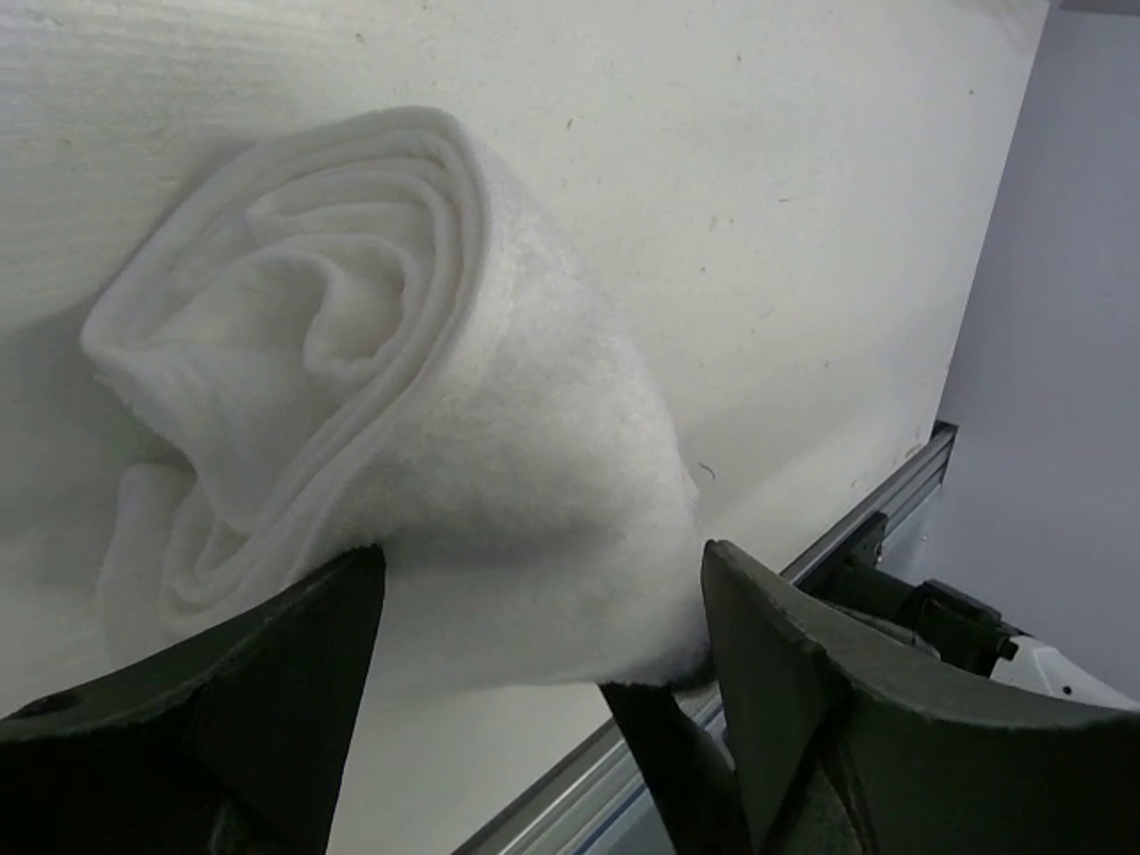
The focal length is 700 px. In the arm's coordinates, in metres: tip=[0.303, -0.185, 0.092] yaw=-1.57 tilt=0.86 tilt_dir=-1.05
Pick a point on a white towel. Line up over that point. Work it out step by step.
White towel: at (374, 351)
Where the gripper would land: (543, 547)
Offset right in the picture ≈ -0.022 m
Offset up in the picture ≈ 0.044 m
Picture right, in the arm's axes = (cos(yaw), sin(yaw)) = (cos(-1.57), sin(-1.57)) = (0.001, -1.000)
Picture up, in the arm's axes = (-sin(yaw), cos(yaw)) = (1.000, 0.001)
Move = offset right × picture right + offset up × picture up = -0.022 × (0.001, -1.000) + 0.044 × (1.000, 0.001) = (0.044, 0.022) m
Goal = tip + move = (0.303, -0.185) + (0.044, 0.022) = (0.347, -0.163) m
Length of the move = √(0.044² + 0.022²) = 0.049 m
Lined up already (within 0.02 m)? 0.049 ≥ 0.02, so no
